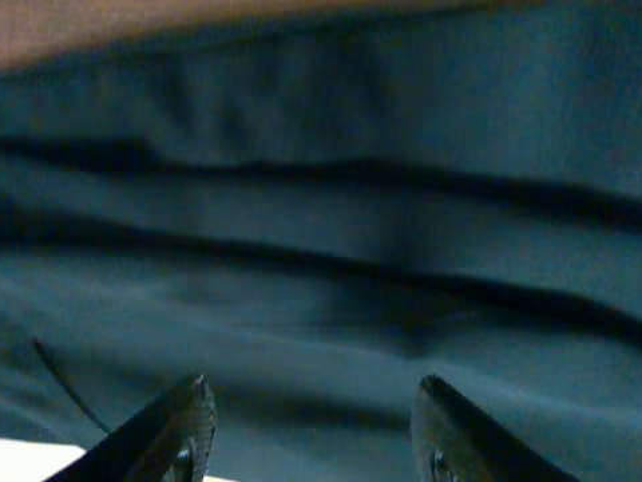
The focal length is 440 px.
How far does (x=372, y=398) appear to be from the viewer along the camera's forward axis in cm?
13.6

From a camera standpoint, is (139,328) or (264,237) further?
(139,328)

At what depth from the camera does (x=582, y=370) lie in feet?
0.359

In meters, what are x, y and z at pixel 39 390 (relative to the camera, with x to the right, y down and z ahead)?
(-0.118, 0.063, 0.178)

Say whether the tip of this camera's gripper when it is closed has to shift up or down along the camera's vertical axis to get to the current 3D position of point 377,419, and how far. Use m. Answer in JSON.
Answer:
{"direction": "down", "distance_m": 0.023}

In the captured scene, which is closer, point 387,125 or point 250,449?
point 387,125

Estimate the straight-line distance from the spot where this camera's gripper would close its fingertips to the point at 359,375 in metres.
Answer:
0.041

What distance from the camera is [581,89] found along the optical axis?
8.9cm

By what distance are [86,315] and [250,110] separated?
3.93 inches

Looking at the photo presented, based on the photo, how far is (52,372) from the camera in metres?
0.172

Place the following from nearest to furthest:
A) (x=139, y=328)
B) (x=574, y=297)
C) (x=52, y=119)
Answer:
1. (x=574, y=297)
2. (x=52, y=119)
3. (x=139, y=328)

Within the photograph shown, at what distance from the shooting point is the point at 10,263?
0.148 m

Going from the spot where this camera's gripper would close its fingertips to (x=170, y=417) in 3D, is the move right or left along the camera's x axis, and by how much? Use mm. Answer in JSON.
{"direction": "left", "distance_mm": 23}

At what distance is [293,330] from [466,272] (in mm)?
52

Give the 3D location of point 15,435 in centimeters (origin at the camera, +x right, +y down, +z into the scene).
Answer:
(-14.2, 9.0, 19.6)

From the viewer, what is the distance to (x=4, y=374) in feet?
0.592

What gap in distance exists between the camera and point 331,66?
0.332 ft

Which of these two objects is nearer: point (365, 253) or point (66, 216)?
point (365, 253)

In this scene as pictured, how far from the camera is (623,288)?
0.101m

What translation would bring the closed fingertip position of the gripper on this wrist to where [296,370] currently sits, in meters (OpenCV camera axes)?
(-0.006, 0.007, 0.044)

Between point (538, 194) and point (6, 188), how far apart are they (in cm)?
16.1

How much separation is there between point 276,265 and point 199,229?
2.5 cm

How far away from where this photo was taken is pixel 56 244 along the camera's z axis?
14.4cm

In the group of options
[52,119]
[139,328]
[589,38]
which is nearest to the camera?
[589,38]

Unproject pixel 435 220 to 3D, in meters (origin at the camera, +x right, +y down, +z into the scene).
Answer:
(0.028, -0.005, 0.109)

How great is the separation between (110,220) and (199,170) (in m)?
0.038

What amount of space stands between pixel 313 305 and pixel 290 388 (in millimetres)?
35
